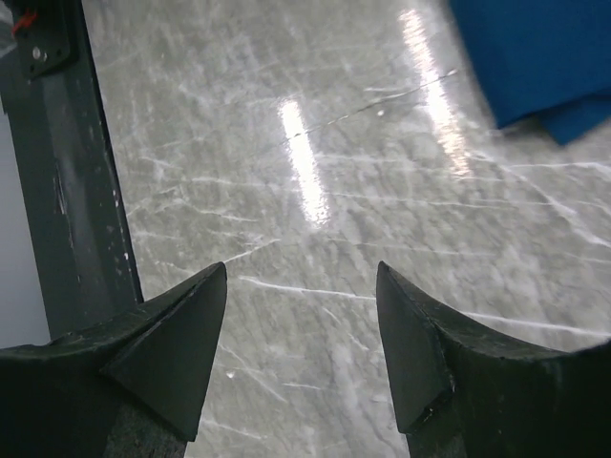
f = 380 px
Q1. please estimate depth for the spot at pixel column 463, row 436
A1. Around 2.6 inches.

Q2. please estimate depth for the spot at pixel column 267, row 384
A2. Around 12.0 inches.

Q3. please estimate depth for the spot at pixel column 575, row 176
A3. Around 9.5 inches.

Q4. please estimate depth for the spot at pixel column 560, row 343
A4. Around 9.4 inches.

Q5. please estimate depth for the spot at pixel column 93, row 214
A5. Around 14.5 inches.

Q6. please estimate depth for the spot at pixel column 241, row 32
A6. Around 12.7 inches.

